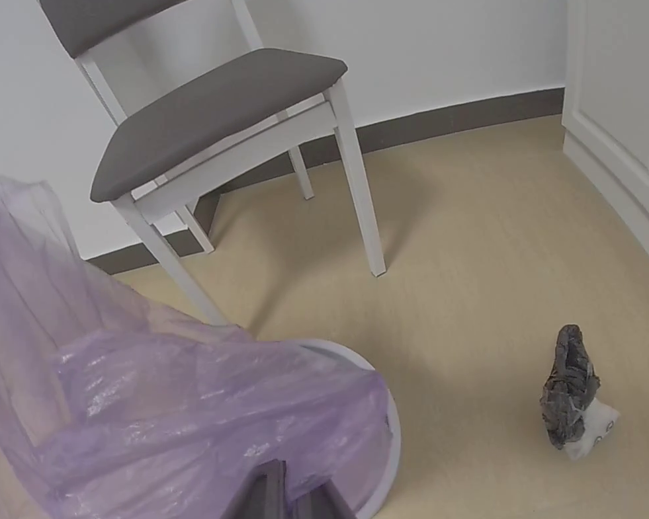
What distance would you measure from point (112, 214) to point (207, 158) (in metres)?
0.59

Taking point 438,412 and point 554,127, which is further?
point 554,127

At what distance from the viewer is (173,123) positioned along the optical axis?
45.2 centimetres

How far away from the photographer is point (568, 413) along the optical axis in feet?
1.19

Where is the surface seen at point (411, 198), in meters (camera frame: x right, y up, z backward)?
(0.224, 0.157, -0.877)

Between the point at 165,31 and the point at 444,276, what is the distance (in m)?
0.93

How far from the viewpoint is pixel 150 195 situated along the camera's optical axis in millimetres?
432

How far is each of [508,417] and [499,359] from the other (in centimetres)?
10.2

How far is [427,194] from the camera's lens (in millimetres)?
873

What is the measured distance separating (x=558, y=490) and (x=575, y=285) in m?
0.38

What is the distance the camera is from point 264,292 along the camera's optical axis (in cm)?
78.4

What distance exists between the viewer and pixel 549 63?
869mm

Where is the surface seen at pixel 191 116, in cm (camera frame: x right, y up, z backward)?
(-18.5, 20.8, -44.9)

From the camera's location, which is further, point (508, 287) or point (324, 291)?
point (324, 291)

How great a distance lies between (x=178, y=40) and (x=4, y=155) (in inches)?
22.53

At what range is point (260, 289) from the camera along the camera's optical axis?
79.3 cm

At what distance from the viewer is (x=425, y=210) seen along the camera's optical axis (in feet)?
2.74

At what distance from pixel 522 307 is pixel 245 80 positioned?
2.025ft

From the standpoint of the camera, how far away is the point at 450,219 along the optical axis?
31.18 inches

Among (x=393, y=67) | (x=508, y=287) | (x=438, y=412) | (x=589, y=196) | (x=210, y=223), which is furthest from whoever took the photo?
(x=210, y=223)

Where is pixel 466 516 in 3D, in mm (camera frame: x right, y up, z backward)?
(210, -353, -390)

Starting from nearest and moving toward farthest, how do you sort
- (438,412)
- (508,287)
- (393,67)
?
(438,412)
(508,287)
(393,67)
